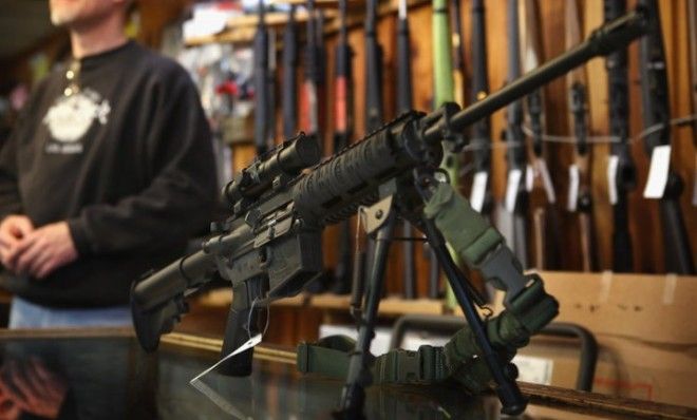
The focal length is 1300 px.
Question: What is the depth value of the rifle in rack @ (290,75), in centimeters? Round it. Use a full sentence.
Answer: The rifle in rack @ (290,75) sits 355 cm from the camera.

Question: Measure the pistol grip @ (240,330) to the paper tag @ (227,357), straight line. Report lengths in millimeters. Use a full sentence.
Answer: distance from the pistol grip @ (240,330) to the paper tag @ (227,357) is roughly 39 mm

